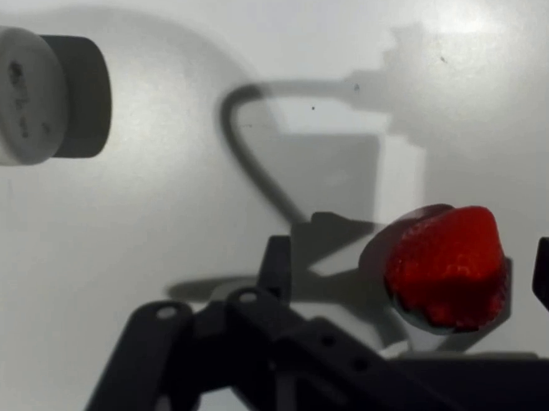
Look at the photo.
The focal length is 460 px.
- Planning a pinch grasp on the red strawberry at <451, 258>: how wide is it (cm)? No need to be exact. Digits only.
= 4
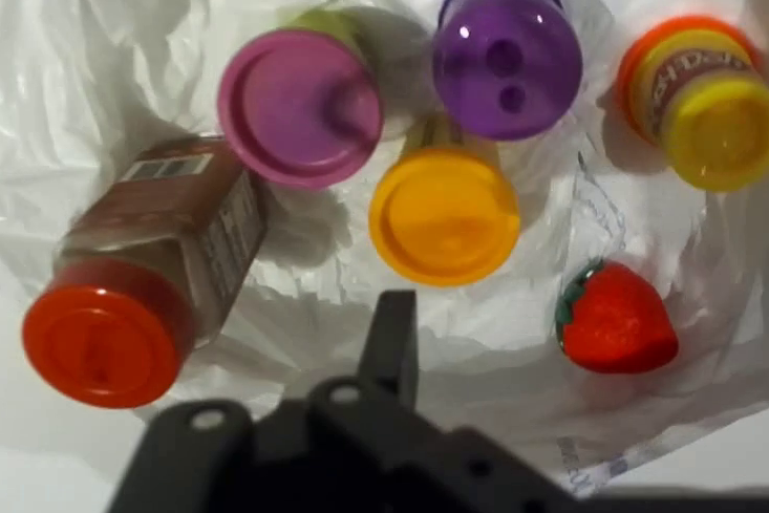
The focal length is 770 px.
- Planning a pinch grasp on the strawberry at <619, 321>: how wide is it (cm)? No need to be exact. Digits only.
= 4
